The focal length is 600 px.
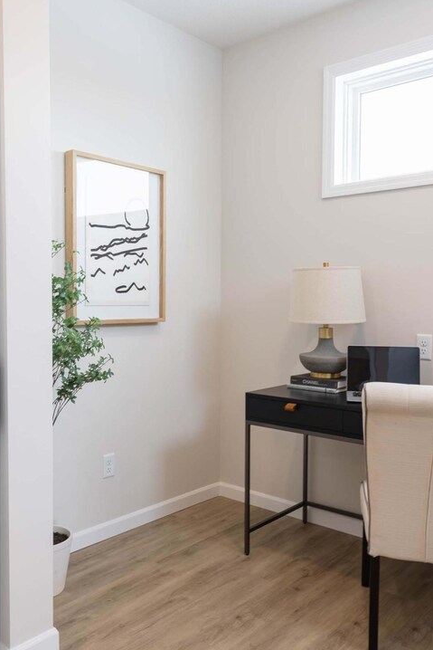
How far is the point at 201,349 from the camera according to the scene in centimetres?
348

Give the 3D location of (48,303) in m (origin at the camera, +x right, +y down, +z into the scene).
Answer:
(-0.55, -0.07, 1.93)

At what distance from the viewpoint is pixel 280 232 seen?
130 inches

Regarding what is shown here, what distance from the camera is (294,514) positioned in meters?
3.27

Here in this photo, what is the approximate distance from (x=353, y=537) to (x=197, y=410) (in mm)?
1077

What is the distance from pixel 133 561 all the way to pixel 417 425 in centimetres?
148

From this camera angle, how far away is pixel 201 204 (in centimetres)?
345

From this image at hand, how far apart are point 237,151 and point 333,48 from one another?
0.75 meters

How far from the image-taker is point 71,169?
2.68 m

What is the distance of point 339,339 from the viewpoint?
120 inches

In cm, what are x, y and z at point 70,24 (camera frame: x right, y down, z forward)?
(-67, -137, 273)

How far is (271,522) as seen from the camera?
318cm

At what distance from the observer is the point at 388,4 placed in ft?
9.34

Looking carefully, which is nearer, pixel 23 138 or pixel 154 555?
pixel 23 138

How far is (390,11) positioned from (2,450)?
257 cm

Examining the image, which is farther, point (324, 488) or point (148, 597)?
point (324, 488)

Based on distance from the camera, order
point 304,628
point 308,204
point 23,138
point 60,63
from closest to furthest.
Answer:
point 23,138 < point 304,628 < point 60,63 < point 308,204

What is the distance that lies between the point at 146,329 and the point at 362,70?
166 cm

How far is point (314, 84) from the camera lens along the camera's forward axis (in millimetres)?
3122

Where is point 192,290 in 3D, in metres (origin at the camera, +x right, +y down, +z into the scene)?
(-0.13, -0.20, 3.41)

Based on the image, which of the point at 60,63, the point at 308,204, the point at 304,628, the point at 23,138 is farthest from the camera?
the point at 308,204

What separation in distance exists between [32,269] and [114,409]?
1270mm

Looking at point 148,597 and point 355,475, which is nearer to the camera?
point 148,597
